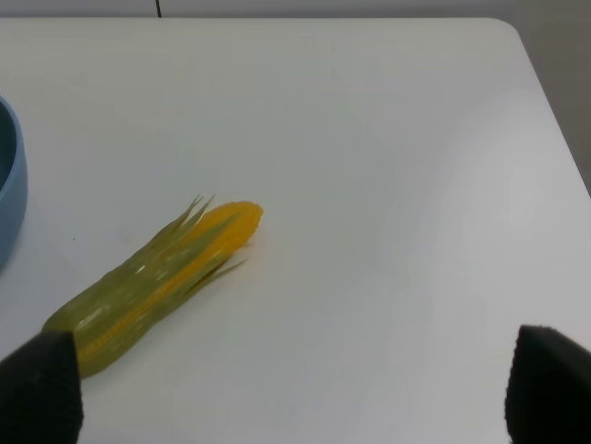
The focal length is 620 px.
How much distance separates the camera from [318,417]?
1.306 ft

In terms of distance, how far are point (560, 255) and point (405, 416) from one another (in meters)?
0.190

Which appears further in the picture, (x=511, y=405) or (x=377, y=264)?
(x=377, y=264)

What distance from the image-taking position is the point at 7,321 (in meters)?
0.434

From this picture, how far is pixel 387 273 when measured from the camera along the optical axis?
0.473 meters

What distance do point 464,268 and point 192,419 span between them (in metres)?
0.232

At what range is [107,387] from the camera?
0.405m

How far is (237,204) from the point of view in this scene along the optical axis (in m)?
0.467

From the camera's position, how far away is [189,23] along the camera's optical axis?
0.681 m

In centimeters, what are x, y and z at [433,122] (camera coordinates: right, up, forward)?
(13.1, 9.5, 58.9)

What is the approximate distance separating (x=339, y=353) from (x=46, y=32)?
0.475 meters

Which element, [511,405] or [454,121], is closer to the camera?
[511,405]

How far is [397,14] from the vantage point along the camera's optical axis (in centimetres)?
71.1

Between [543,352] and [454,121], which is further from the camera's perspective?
[454,121]

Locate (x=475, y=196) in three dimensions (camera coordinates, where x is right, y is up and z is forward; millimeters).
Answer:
(153, 22, 529)

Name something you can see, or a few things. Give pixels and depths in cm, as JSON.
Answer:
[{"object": "cob", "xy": [156, 279], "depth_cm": 41.4}]

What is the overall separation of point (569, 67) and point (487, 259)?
0.411 metres

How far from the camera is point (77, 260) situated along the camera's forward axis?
0.470m
